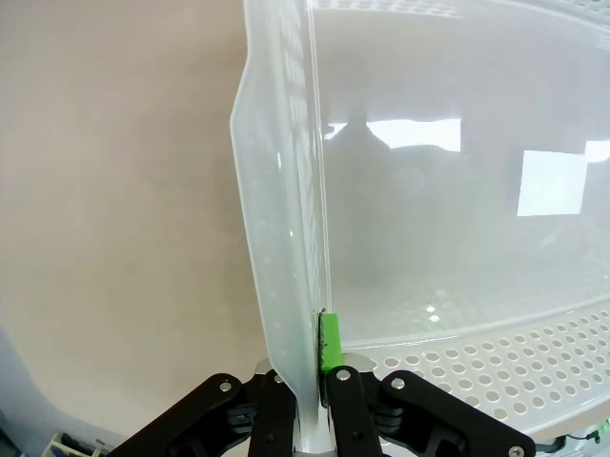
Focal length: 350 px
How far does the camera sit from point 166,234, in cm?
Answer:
It's 19 centimetres away.
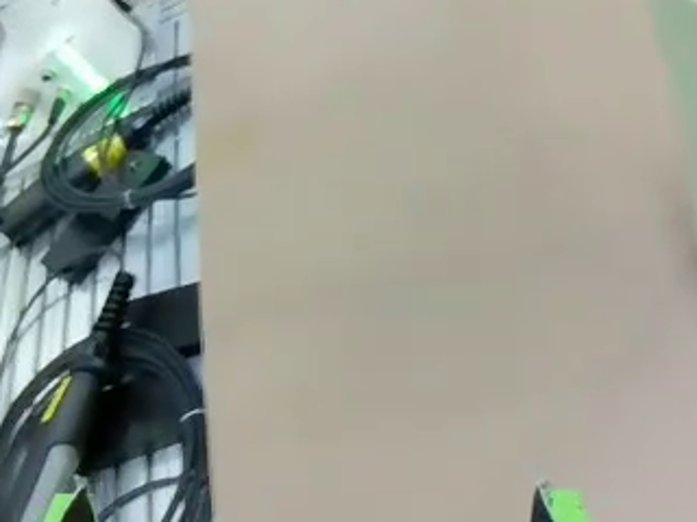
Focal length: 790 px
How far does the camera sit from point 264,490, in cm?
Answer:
It's 33 centimetres away.
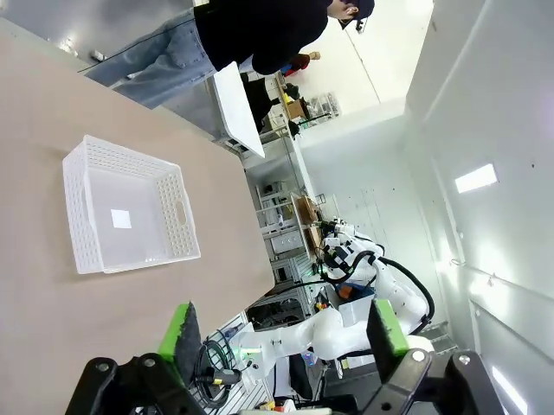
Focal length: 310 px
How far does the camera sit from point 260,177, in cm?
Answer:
It's 429 centimetres away.
